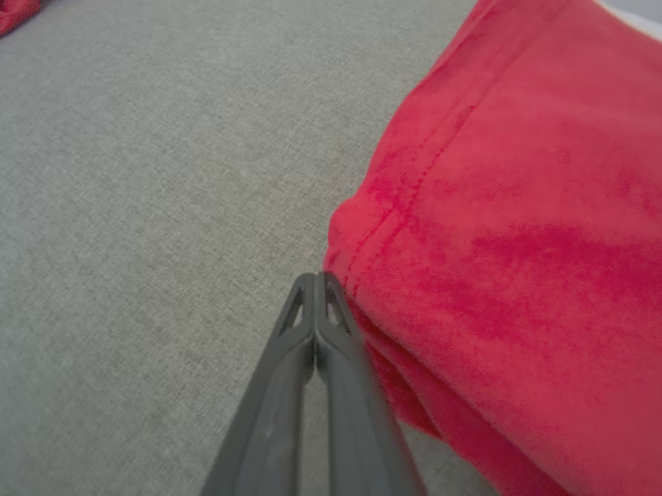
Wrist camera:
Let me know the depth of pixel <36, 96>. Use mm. 204 mm
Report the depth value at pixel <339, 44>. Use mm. 192 mm
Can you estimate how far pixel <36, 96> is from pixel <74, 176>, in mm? 87 mm
